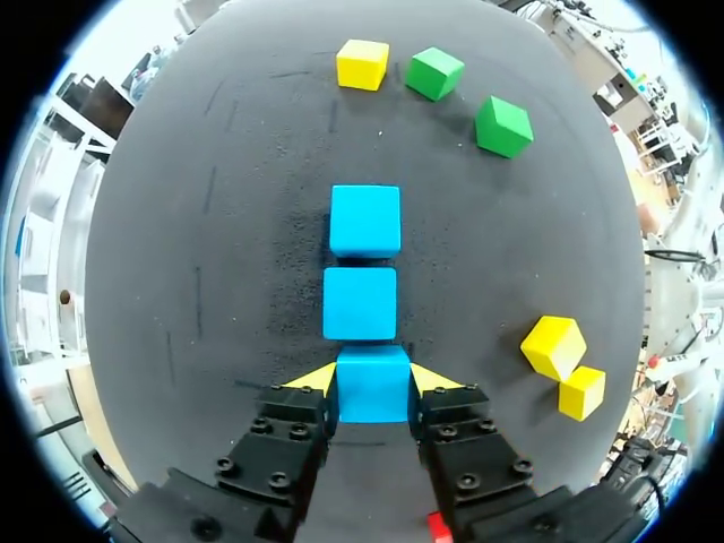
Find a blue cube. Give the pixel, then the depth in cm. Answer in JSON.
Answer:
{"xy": [372, 385], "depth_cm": 9.4}

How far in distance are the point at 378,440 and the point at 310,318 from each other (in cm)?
8.6

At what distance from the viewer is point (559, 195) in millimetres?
141

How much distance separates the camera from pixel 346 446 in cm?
12.0

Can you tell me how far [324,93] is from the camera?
0.14m

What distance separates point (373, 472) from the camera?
0.389 ft

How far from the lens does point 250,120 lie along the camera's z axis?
0.430 ft

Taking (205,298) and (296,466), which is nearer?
(296,466)

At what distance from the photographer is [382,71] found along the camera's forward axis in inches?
4.99

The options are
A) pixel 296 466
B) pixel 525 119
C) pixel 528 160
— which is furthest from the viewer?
pixel 528 160

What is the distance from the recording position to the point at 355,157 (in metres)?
0.13

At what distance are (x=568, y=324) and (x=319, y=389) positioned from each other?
5.43 inches

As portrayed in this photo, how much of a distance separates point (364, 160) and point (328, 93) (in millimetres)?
71

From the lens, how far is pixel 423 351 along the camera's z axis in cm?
12.6

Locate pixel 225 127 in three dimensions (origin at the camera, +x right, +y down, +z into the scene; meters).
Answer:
(-0.113, -0.114, 0.130)

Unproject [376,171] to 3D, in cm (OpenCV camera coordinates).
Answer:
(0.2, -6.2, 13.2)

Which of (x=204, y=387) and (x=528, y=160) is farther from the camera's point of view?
(x=528, y=160)

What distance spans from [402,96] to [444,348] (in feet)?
0.58
